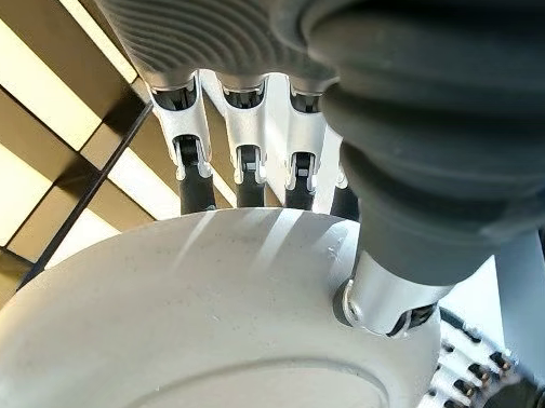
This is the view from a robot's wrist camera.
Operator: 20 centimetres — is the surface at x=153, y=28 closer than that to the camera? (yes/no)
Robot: Yes
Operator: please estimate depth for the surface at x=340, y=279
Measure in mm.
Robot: That's 110 millimetres.
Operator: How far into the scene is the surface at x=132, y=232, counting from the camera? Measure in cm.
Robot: I'd estimate 11.2 centimetres.
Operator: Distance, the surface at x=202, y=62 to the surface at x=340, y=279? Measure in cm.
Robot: Somewhere around 7.6 centimetres.
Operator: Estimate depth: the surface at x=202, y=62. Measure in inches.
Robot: 3.6 inches or so.
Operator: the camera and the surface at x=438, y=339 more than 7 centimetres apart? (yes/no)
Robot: Yes
